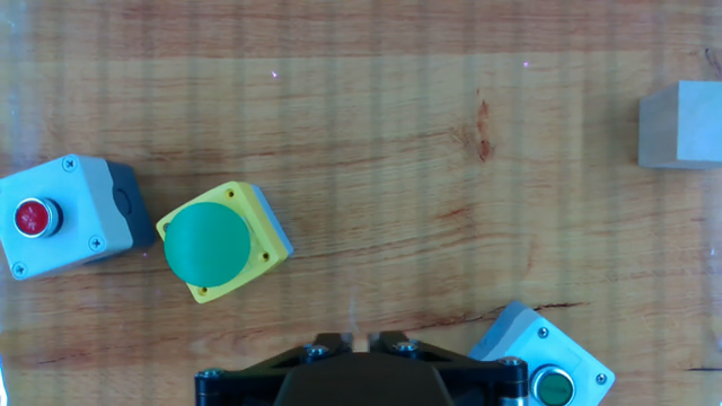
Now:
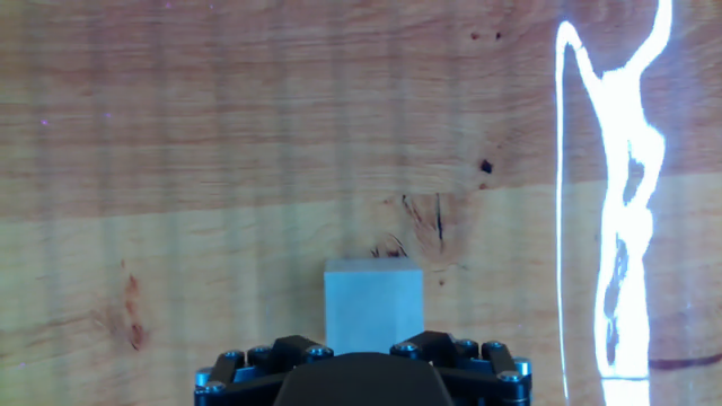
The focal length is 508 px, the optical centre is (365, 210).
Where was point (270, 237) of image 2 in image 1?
[594, 77]
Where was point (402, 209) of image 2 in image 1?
[704, 60]
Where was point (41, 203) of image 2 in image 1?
[420, 41]
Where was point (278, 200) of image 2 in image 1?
[603, 47]
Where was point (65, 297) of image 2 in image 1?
[432, 115]
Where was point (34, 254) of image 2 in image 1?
[411, 80]
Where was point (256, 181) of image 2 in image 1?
[587, 30]
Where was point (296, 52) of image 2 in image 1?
out of view
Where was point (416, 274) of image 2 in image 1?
out of view
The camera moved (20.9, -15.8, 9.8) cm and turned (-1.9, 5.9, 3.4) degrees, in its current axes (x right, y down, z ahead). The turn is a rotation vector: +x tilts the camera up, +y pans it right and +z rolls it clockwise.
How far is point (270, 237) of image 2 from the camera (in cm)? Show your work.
Same point in image 1: (594, 77)
Lens distortion: small
Without the rotation = (594, 77) rotated by (1.9, -5.9, -3.4) degrees = (527, 53)
Shift in x = 527 - 270 = 257 px
Pixels from centre = 527 - 365 = 162 px
Depth = (focal length * move right - pixels from centre * move ahead) / shift = (508 * 20.9 - 162 * 9.8) / 257 = (10617.2 - 1587.6) / 257 = 9029.6 / 257 = 35.1 cm
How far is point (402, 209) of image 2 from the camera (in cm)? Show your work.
Same point in image 1: (704, 60)
Lens distortion: small
Without the rotation = (704, 60) rotated by (1.9, -5.9, -3.4) degrees = (627, 34)
Shift in x = 627 - 402 = 225 px
Pixels from centre = 627 - 365 = 262 px
Depth = (focal length * move right - pixels from centre * move ahead) / shift = (508 * 20.9 - 262 * 9.8) / 225 = (10617.2 - 2567.6) / 225 = 8049.6 / 225 = 35.8 cm
